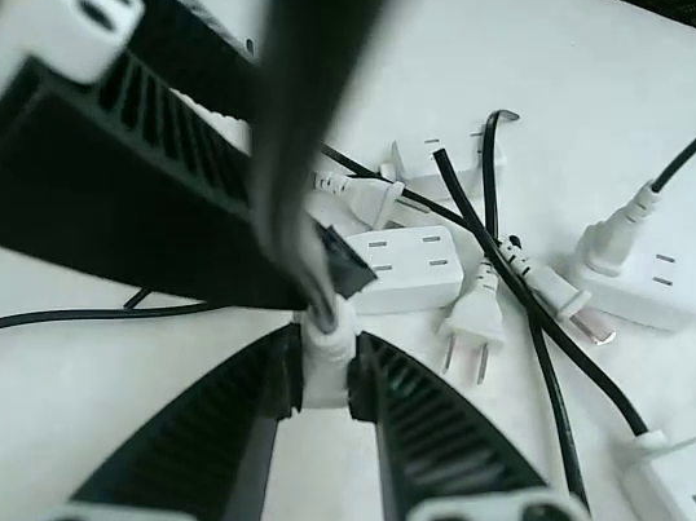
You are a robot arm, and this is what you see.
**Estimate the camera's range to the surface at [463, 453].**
Somewhere near 0.090 metres.

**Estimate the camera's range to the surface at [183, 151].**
Somewhere near 0.078 metres.

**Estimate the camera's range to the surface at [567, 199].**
Somewhere near 0.283 metres.

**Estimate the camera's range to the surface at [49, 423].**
Somewhere near 0.202 metres.

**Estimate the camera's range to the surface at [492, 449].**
Somewhere near 0.090 metres.

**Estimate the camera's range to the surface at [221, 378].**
Somewhere near 0.107 metres.

